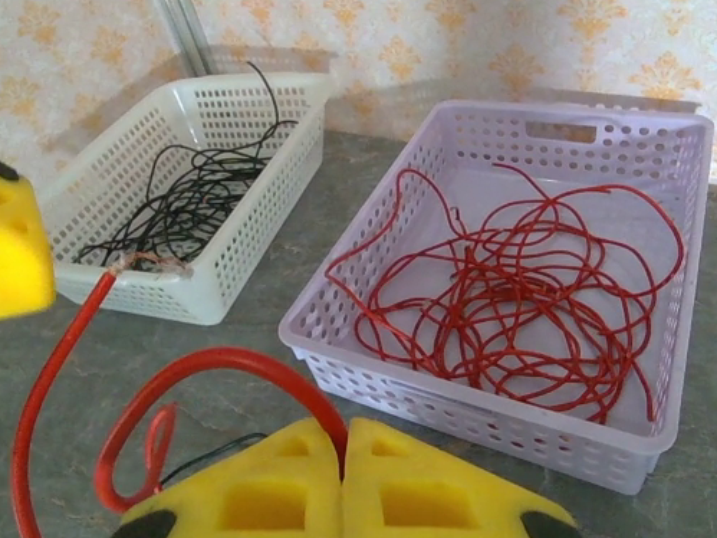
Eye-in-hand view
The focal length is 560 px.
(1) What's the distance to the lilac basket @ (x=484, y=423) from the camera position? (in meters)
Solution: Approximately 0.368 m
(2) the depth at the white basket @ (x=190, y=294)? (in meters)
Solution: Approximately 0.475 m
(3) Point (x=88, y=117) — depth? (in meters)
Solution: Approximately 0.749 m
(4) Which has more distance from the camera: point (x=53, y=71) or point (x=562, y=133)?
Solution: Point (x=53, y=71)
(5) So how far away from us is point (x=256, y=325) in this picture? (in meters)
Solution: Approximately 0.528 m
